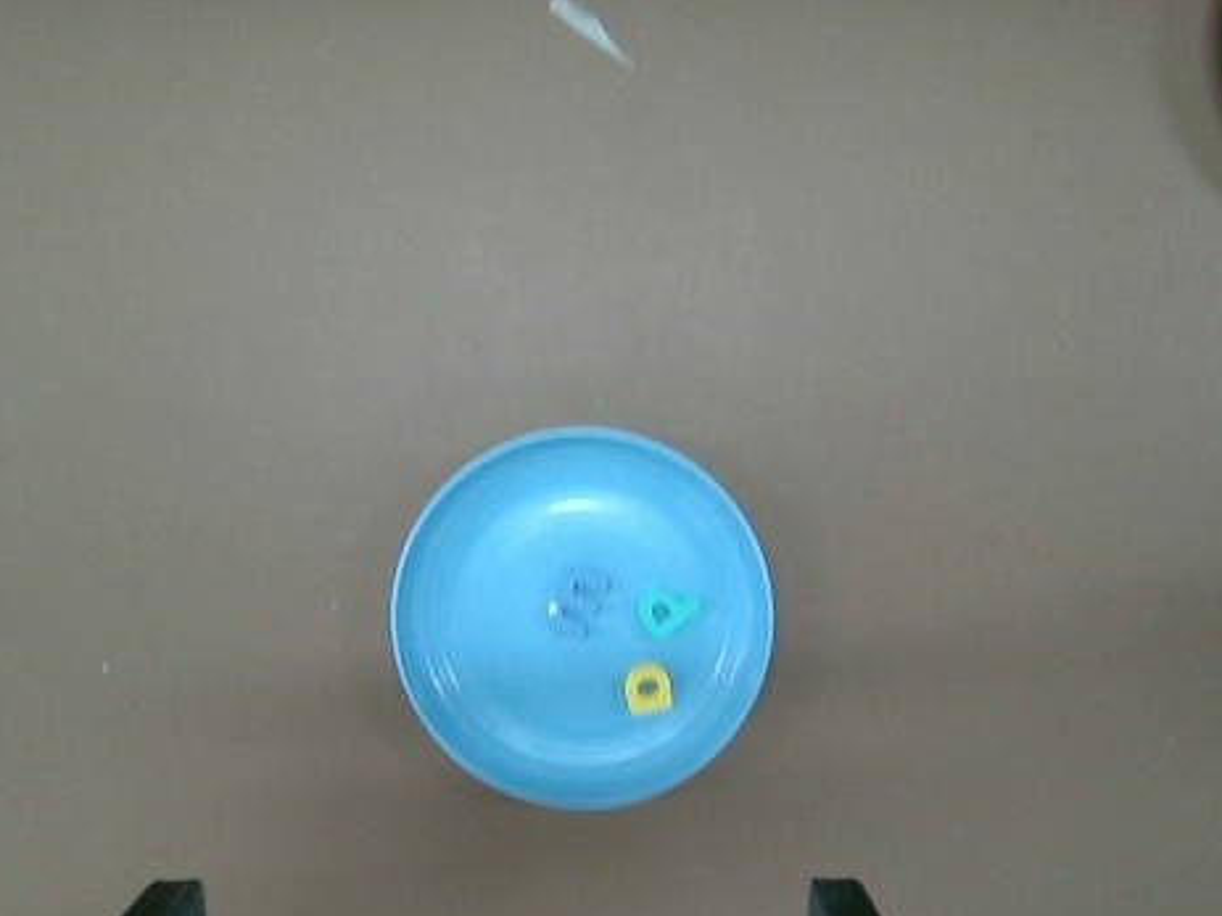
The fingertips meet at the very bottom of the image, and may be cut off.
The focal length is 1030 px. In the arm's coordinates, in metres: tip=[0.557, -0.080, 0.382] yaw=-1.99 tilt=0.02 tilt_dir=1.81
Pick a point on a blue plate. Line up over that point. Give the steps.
Blue plate: at (581, 558)
Spot straight below the gripper: (566, 562)
Gap right in the image ≈ 0.008 m
Gap up in the image ≈ 0.001 m
Image right, in the arm's axes = (cos(yaw), sin(yaw)) = (cos(-1.99), sin(-1.99)) = (-0.407, -0.913)
Image up, in the arm's axes = (-sin(yaw), cos(yaw)) = (0.913, -0.407)
Move = gap right × image right + gap up × image up = 0.008 × (-0.407, -0.913) + 0.001 × (0.913, -0.407) = (-0.002, -0.008) m
Target = tip + move = (0.557, -0.080) + (-0.002, -0.008) = (0.555, -0.088) m
Distance to move = √((-0.002)² + (-0.008)²) = 0.008 m
Lined up before moving (within 0.02 m)? 0.008 < 0.02, so yes
